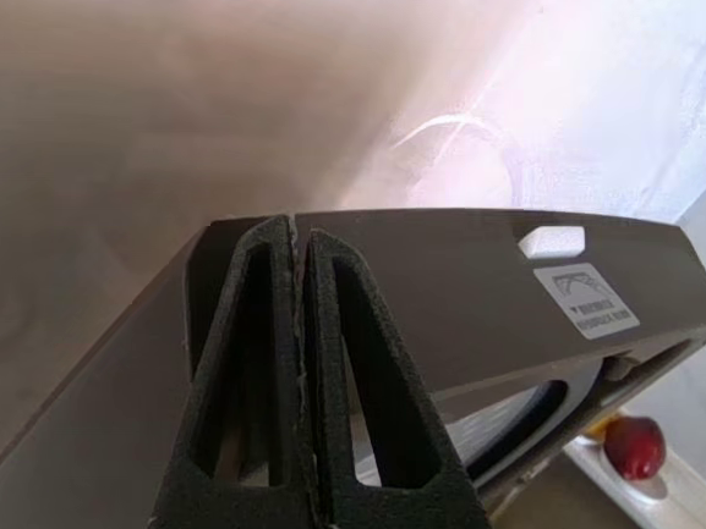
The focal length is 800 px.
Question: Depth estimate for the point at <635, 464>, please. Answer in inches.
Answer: 34.5

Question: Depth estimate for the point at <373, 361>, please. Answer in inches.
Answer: 4.3

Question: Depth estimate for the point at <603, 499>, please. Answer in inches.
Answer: 37.0

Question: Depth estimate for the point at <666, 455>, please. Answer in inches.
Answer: 35.8

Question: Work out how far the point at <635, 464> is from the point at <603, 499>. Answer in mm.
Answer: 84

